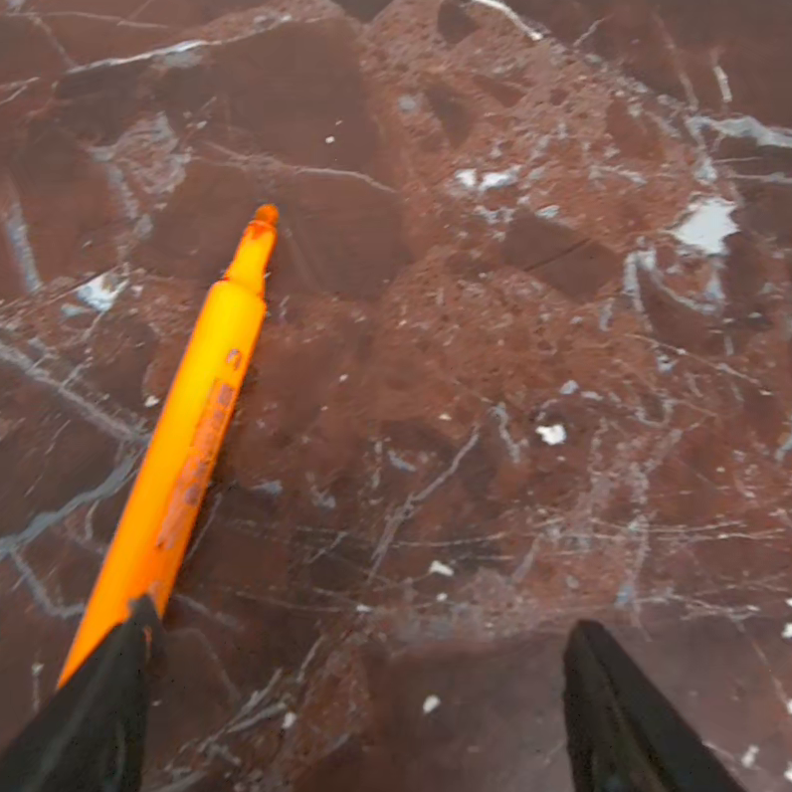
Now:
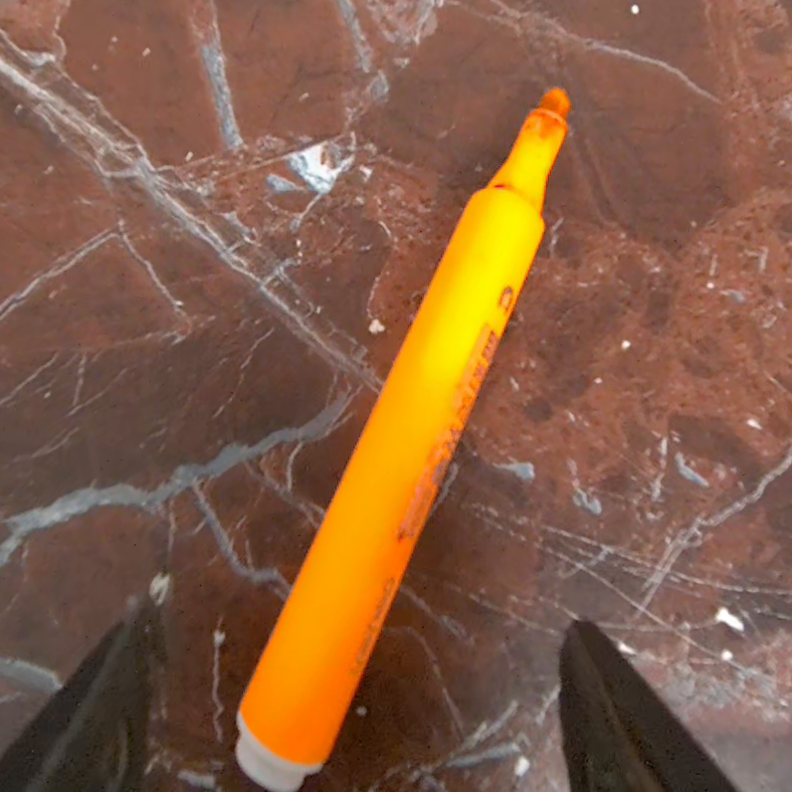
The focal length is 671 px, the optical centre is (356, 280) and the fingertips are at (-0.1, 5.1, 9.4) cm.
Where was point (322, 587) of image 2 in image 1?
[102, 599]
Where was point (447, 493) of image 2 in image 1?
[213, 516]
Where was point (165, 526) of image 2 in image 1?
out of view
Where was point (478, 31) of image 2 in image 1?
[215, 174]
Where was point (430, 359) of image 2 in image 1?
[176, 413]
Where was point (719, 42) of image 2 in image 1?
[393, 151]
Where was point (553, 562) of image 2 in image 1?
[301, 553]
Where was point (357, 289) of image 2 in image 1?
[135, 376]
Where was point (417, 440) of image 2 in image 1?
[166, 473]
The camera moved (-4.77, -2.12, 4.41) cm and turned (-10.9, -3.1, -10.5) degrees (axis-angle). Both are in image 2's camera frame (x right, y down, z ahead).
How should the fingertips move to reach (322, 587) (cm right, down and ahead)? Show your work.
Same point in image 1: (102, 599)
Lens distortion: small
With the camera's turn undone = (102, 599) rotated by (10.9, 3.1, 10.5) degrees = (118, 407)
Shift in x = 118 - 322 = -204 px
Pixels from centre = 118 - 356 = -238 px
Depth = (focal length · move right - pixels from centre · move ahead) / shift = (671 · (-4.77) - (-238) · 4.41) / (-204) = (-3200.67 - (-1049.58)) / (-204) = -2151.09 / (-204) = 10.5 cm
Right of the camera ≈ -0.5 cm
Down from the camera ≈ 4.5 cm
From the fingertips = (right, down, depth) - fingertips = (-0.5, 4.5, 10.5) - (-0.1, 5.1, 9.4) = (-0.4, -0.6, 1.1) cm
Between the fingers? maybe
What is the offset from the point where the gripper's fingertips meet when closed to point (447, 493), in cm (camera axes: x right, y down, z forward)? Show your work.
Same point in image 1: (213, 516)
Lens distortion: small
With the camera's turn undone = (213, 516) rotated by (10.9, 3.1, 10.5) degrees = (229, 354)
Shift in x = 229 - 447 = -218 px
Pixels from centre = 229 - 356 = -127 px
Depth = (focal length · move right - pixels from centre · move ahead) / shift = (671 · (-4.77) - (-127) · 4.41) / (-218) = (-3200.67 - (-560.07)) / (-218) = -2640.6 / (-218) = 12.1 cm
Right of the camera ≈ 1.6 cm
Down from the camera ≈ 3.6 cm
From the fingertips = (right, down, depth) - fingertips = (1.6, 3.6, 12.1) - (-0.1, 5.1, 9.4) = (1.7, -1.5, 2.7) cm
Between the fingers? no
